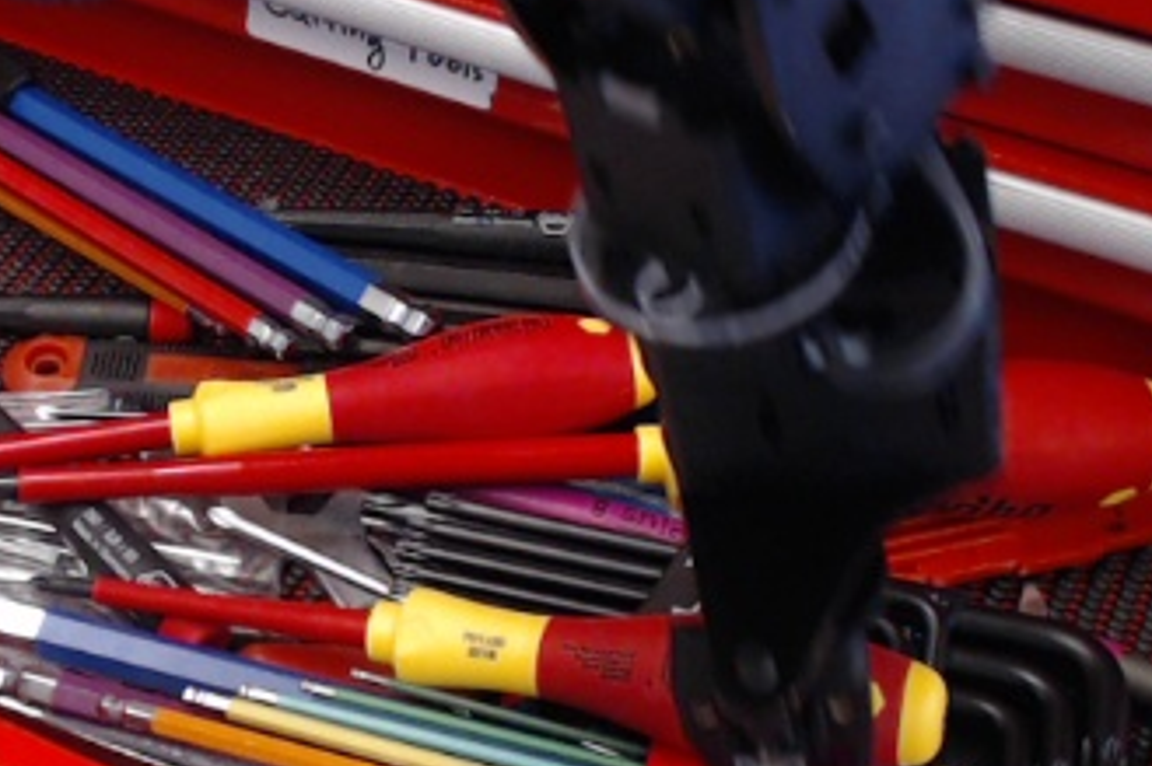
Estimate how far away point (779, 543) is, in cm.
30.7
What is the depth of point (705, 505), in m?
0.314
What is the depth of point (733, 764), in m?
0.343
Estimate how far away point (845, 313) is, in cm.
27.8
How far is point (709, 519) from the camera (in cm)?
31.3
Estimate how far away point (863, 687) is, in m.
0.308
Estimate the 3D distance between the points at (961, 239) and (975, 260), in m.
0.003
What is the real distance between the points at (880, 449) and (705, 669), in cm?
4.2
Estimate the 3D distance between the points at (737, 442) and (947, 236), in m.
0.044
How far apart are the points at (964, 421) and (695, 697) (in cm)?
5.6
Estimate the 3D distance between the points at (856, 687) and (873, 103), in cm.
9.3
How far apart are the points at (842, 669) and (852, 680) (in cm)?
0.2
